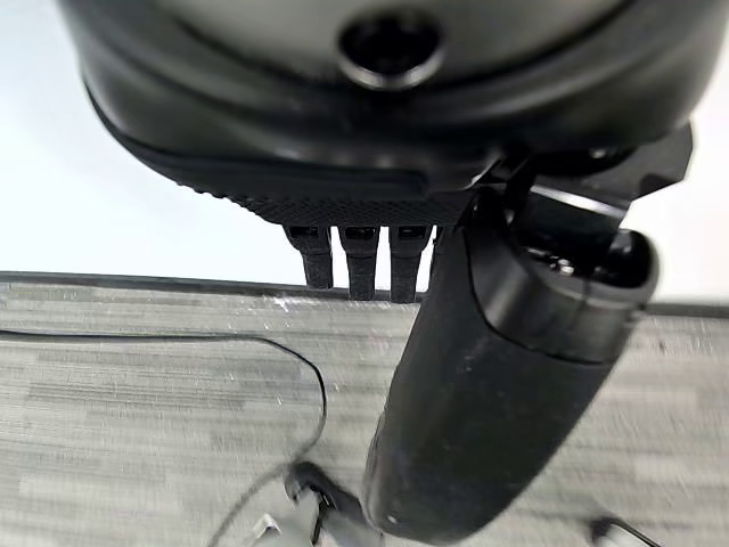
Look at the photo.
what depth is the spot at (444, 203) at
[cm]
7.5 centimetres
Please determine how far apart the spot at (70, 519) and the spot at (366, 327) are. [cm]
65.4 centimetres
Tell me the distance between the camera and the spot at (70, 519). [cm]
62.9 centimetres
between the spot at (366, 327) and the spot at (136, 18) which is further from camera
The spot at (366, 327)
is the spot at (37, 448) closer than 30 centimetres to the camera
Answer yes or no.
No
